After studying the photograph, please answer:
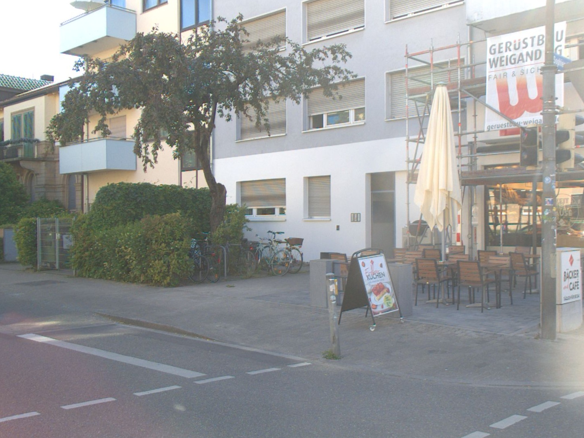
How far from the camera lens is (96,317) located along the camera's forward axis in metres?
11.7

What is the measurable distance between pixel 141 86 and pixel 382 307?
25.8 ft

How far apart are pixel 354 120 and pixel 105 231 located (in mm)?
8414

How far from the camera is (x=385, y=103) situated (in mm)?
19764

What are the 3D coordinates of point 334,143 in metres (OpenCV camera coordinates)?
(1.40, -2.32, 21.16)

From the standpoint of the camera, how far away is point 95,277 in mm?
17783

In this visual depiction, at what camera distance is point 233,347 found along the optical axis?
360 inches

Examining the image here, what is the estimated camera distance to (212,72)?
1625 cm

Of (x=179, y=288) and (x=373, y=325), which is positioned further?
(x=179, y=288)

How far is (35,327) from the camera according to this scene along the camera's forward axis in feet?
35.4

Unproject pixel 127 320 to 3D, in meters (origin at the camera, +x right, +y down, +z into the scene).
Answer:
(-2.80, 1.65, 11.24)

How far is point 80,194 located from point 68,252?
599 inches

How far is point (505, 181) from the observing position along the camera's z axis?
53.5 ft

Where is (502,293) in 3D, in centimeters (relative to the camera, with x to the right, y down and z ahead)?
(428, 144, 1323)

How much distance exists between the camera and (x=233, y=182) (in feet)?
80.9

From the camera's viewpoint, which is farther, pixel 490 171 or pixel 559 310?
pixel 490 171

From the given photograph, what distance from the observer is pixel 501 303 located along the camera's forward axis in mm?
11510

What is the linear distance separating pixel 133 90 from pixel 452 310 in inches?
324

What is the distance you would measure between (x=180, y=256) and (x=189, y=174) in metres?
11.7

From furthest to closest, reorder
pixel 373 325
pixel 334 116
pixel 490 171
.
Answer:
pixel 334 116
pixel 490 171
pixel 373 325

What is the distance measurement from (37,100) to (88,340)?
28474 millimetres

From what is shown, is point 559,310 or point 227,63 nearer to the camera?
point 559,310

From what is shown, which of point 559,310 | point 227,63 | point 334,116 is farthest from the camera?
point 334,116
